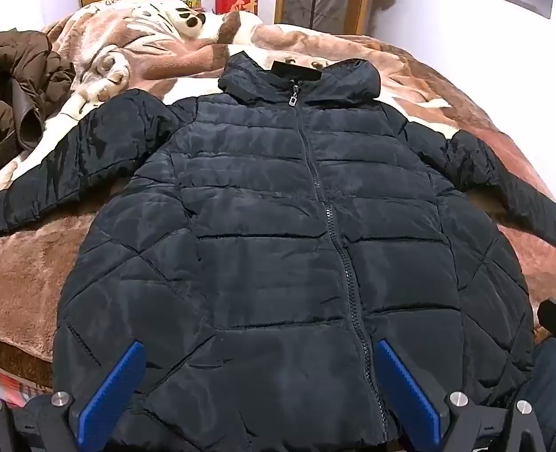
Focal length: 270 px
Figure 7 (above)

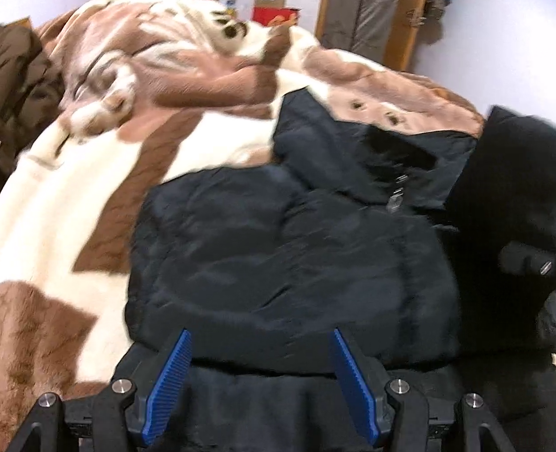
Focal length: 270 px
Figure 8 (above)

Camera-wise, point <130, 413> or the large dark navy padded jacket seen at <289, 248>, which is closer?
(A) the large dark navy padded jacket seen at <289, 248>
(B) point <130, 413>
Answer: (B) point <130, 413>
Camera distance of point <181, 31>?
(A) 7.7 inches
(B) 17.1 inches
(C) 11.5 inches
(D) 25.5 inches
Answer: (B) 17.1 inches
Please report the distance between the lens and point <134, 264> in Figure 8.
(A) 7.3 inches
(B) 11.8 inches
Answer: (A) 7.3 inches
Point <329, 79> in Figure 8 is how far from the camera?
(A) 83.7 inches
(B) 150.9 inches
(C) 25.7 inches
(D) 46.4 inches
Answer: (C) 25.7 inches
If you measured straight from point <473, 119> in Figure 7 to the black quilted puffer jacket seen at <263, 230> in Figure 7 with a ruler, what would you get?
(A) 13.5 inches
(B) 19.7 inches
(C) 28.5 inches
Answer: (C) 28.5 inches
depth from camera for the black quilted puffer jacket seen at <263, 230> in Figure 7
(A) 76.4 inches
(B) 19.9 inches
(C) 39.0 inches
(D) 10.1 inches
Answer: (D) 10.1 inches
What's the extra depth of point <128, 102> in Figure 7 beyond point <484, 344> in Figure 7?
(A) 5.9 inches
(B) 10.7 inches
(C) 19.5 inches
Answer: (A) 5.9 inches
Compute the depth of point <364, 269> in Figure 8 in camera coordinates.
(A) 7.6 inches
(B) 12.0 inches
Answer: (A) 7.6 inches
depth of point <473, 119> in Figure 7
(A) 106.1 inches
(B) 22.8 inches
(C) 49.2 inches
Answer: (B) 22.8 inches
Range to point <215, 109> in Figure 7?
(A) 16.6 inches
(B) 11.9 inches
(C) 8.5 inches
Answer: (A) 16.6 inches
